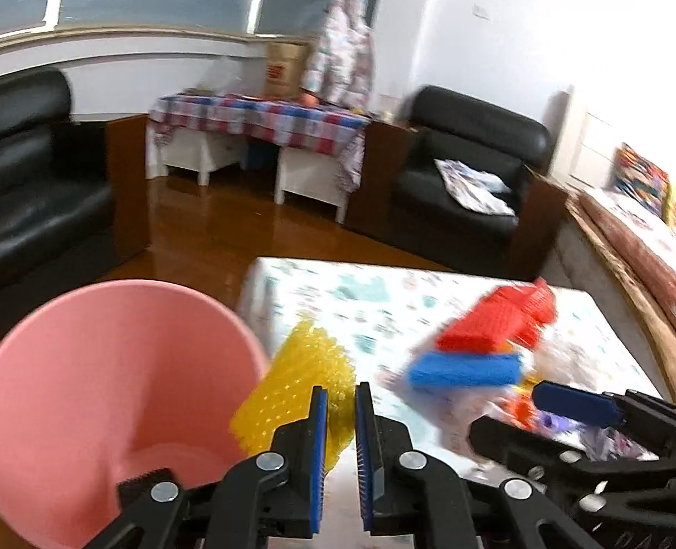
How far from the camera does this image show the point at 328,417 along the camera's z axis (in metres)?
0.113

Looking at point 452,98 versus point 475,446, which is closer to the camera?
point 475,446

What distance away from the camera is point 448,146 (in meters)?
1.640

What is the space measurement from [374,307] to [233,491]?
11.55 inches

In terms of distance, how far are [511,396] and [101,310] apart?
340 millimetres

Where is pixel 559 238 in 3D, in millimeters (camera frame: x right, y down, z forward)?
(919, -172, 1216)

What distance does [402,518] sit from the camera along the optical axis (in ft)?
0.192

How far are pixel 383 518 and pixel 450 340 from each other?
23.3cm

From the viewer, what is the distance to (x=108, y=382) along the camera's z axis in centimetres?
26.5

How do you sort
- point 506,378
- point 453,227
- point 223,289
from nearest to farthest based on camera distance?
point 506,378 < point 223,289 < point 453,227

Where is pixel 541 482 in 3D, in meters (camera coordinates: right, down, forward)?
(0.069, 0.068, 0.084)

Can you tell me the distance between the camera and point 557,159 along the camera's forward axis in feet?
5.047

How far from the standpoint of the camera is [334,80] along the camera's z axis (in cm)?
160.2

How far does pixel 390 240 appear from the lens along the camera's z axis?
1.544 m

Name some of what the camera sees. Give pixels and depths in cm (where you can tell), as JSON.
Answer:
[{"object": "pink bin", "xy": [105, 385], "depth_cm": 26.3}, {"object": "patterned cover", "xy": [662, 252]}, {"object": "yellow bumpy wrapper", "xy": [291, 385], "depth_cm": 12.6}, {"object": "wooden floor", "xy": [205, 229], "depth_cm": 142.9}, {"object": "checked cloth", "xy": [255, 118], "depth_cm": 153.5}]

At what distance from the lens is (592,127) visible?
1378 millimetres

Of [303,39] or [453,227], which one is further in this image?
[303,39]

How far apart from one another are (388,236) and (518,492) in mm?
1513
